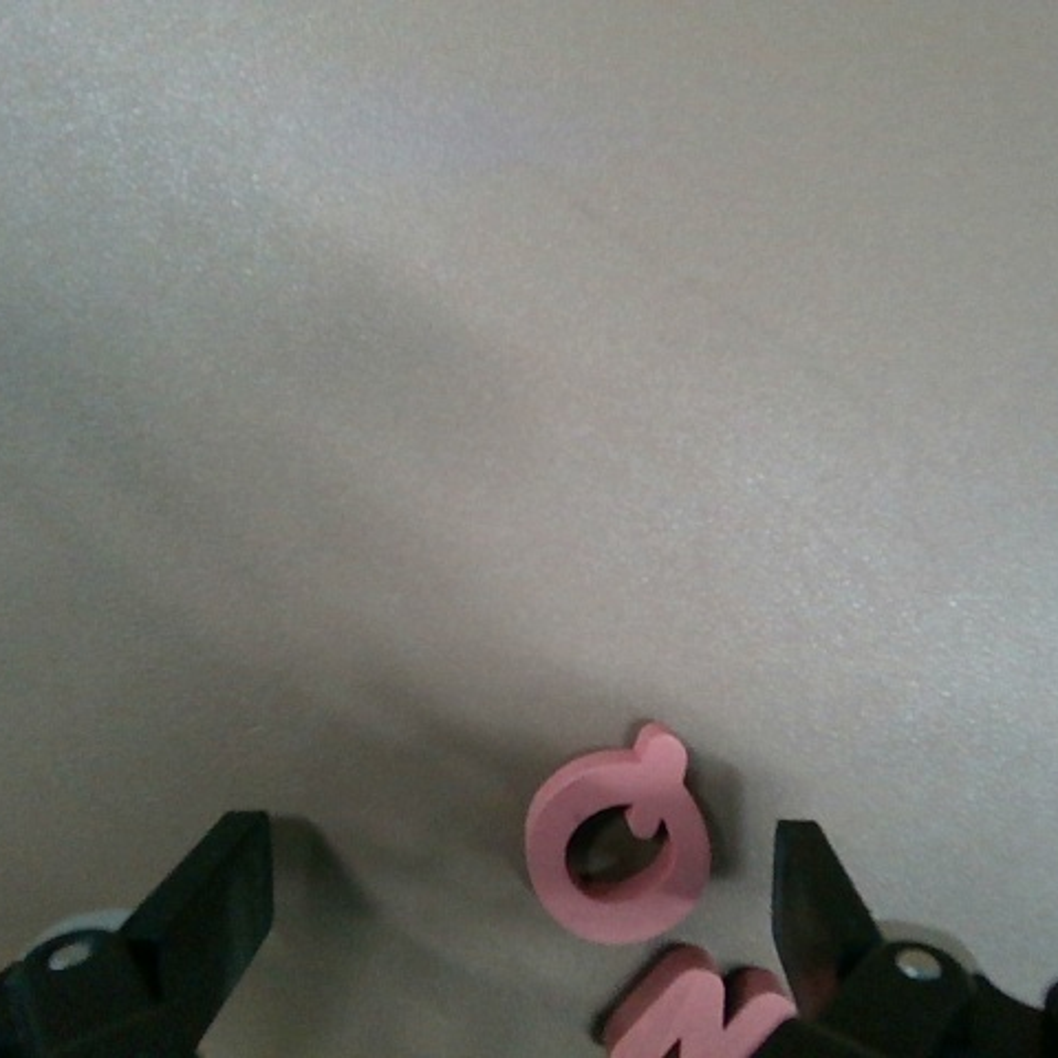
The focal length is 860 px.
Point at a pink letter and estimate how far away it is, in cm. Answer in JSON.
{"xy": [638, 781], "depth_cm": 14.4}
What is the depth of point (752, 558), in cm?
15.0
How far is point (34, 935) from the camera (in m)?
0.147
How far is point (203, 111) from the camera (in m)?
0.139
